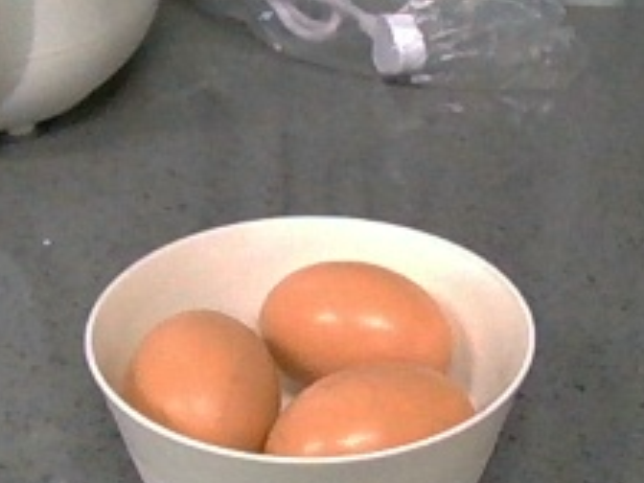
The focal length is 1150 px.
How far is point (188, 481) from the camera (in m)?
0.275
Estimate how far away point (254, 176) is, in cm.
49.4
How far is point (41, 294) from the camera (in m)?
0.407
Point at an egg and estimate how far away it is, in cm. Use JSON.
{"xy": [199, 375], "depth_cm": 29.4}
